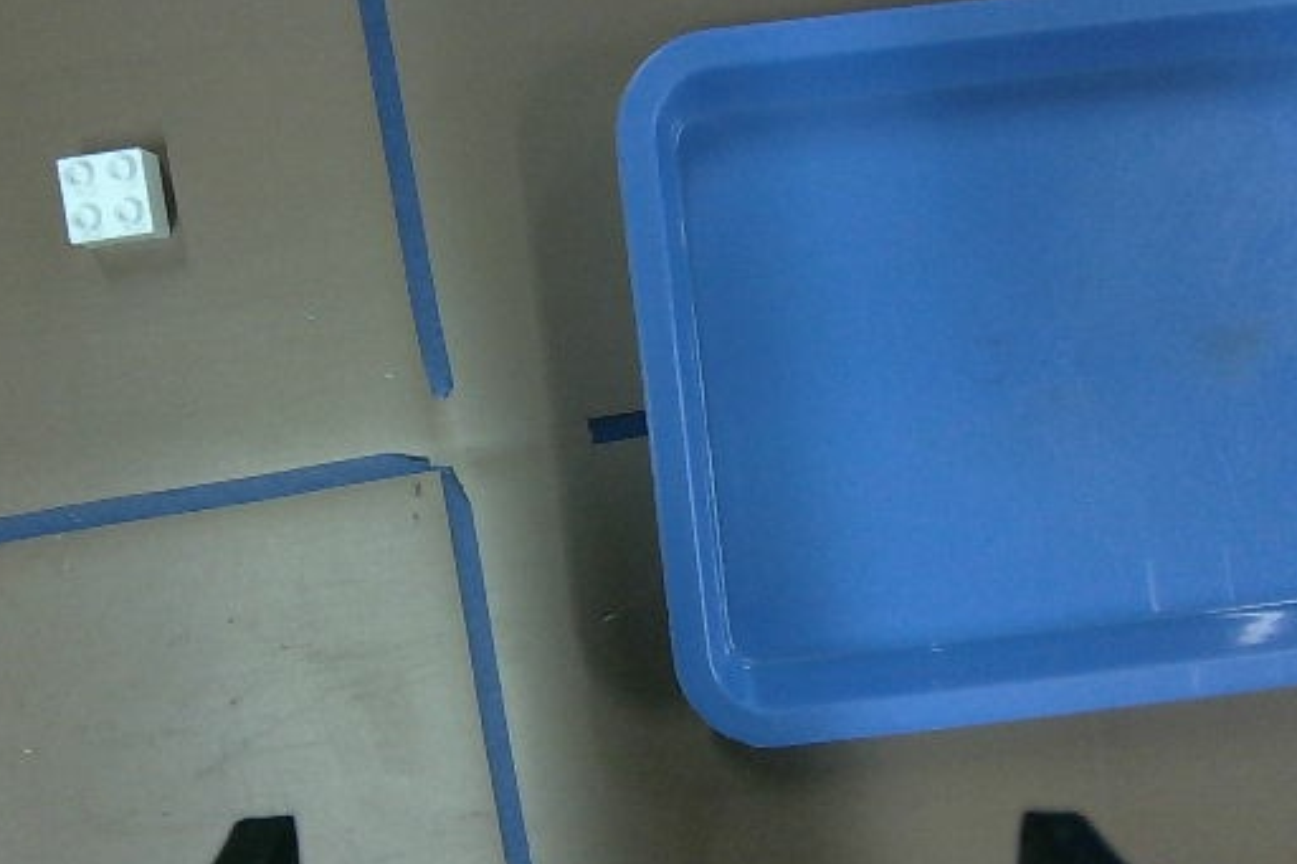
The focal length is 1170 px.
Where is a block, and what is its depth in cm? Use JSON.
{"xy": [112, 193], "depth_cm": 43.9}
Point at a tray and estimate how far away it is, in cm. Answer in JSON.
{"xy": [1022, 353], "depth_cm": 46.0}
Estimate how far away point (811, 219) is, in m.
0.456
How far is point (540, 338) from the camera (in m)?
0.461
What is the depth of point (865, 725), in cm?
44.1
